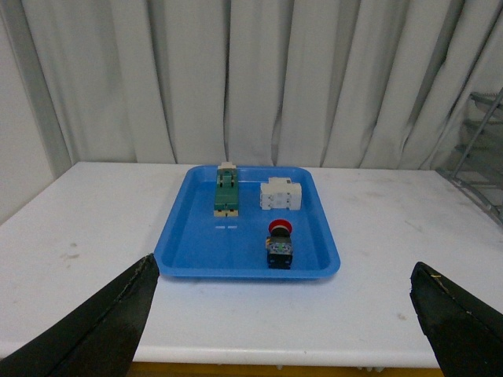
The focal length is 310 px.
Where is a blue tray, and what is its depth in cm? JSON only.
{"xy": [200, 245], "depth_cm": 51.0}
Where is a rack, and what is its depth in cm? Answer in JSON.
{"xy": [477, 173], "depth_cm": 67.7}
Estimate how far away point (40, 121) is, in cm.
64.3
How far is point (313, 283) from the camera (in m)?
0.449
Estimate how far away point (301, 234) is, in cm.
53.4
